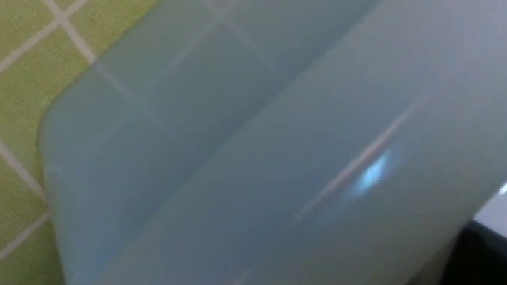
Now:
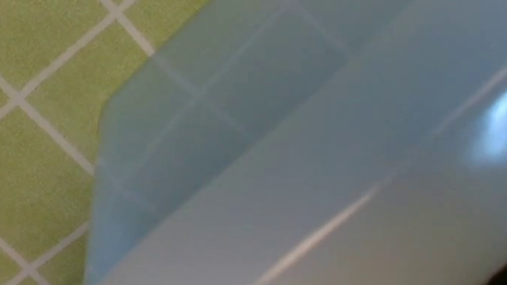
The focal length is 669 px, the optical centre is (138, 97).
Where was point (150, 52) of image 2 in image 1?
[91, 59]
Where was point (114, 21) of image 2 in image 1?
[59, 26]
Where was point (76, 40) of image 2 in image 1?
[20, 44]
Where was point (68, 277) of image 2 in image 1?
out of view
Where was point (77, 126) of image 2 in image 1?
[16, 133]
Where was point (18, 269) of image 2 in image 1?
out of view
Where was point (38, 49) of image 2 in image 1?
out of view
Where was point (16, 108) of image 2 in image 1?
out of view
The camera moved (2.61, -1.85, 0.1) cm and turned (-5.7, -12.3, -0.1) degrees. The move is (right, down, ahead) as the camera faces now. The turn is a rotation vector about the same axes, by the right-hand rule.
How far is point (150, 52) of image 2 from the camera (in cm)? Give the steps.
Match in image 1: (91, 59)
Lens distortion: small
Corrected for the turn = (91, 59) rotated by (5.7, 12.3, 0.1) degrees = (236, -9)
Shift in x = 236 - 150 = 86 px
Pixels from centre = 236 - 138 = 98 px
Depth = (focal length · move right - pixels from centre · move ahead) / shift = (669 · 2.61 - 98 · 0.1) / 86 = (1746.09 - 9.8) / 86 = 1736.29 / 86 = 20.2 cm
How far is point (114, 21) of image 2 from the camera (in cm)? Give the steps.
Match in image 1: (59, 26)
Lens distortion: small
Corrected for the turn = (59, 26) rotated by (5.7, 12.3, 0.1) degrees = (203, -42)
Shift in x = 203 - 114 = 89 px
Pixels from centre = 203 - 138 = 65 px
Depth = (focal length · move right - pixels from centre · move ahead) / shift = (669 · 2.61 - 65 · 0.1) / 89 = (1746.09 - 6.5) / 89 = 1739.59 / 89 = 19.5 cm
